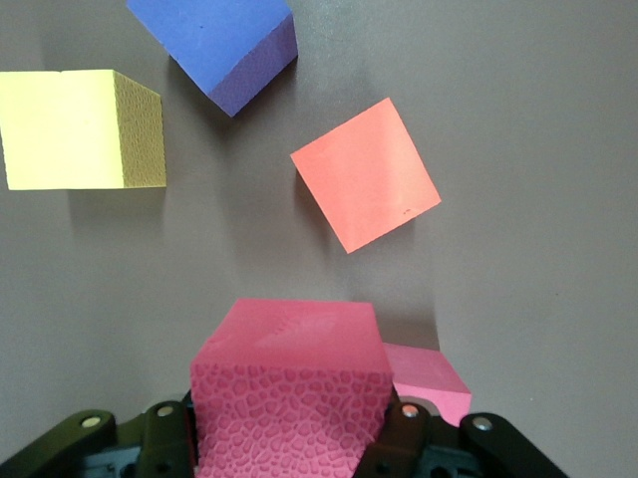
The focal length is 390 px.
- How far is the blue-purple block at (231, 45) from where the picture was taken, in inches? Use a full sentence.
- The blue-purple block at (231, 45) is at a depth of 8 inches.
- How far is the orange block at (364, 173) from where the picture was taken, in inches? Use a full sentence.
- The orange block at (364, 173) is at a depth of 8 inches.
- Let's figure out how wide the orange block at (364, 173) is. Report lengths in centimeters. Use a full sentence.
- For the orange block at (364, 173), the width is 6 centimeters.
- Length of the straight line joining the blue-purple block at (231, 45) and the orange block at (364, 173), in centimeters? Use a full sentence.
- The distance separating the blue-purple block at (231, 45) and the orange block at (364, 173) is roughly 9 centimeters.
